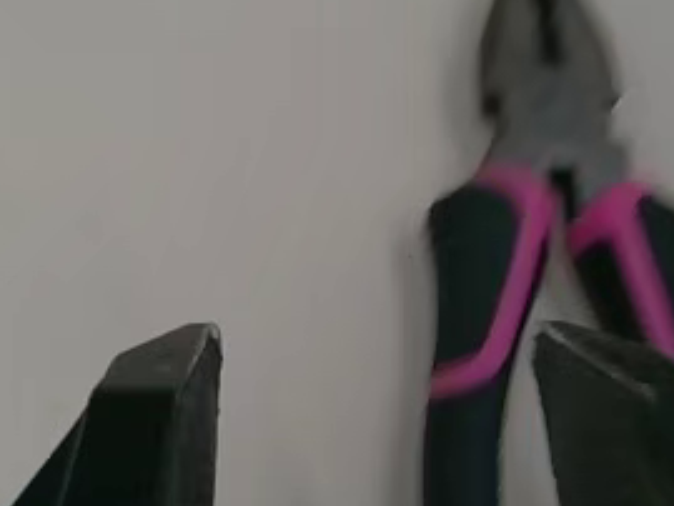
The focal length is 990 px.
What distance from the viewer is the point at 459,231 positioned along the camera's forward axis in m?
0.182

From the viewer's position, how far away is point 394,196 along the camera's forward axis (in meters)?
0.205

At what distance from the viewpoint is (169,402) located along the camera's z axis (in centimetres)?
7.5

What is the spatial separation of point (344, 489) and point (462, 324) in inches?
1.45

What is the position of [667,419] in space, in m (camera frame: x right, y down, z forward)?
(0.024, 0.012, 0.073)

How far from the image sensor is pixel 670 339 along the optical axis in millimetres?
172

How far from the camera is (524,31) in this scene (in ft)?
0.668

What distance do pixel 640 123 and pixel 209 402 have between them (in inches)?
5.87

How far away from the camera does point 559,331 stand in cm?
9.7

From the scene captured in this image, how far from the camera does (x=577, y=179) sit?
18.9 cm

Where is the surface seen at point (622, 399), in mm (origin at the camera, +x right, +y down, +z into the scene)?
(23, 12, 79)

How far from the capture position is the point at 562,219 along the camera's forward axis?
0.190 m

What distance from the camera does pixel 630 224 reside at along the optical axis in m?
0.180

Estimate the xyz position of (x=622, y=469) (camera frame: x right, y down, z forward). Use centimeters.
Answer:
(2.3, 1.7, 7.8)
